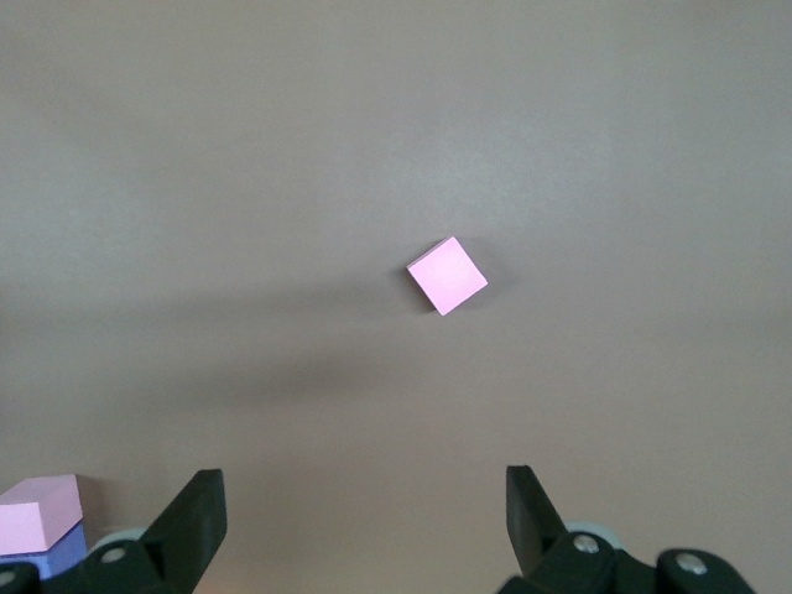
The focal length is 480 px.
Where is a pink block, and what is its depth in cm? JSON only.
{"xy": [447, 272], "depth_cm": 50.2}
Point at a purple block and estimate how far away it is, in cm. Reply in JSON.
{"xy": [69, 550], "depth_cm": 56.6}
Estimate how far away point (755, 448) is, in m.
0.594
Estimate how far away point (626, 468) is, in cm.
59.7
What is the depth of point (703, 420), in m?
0.589
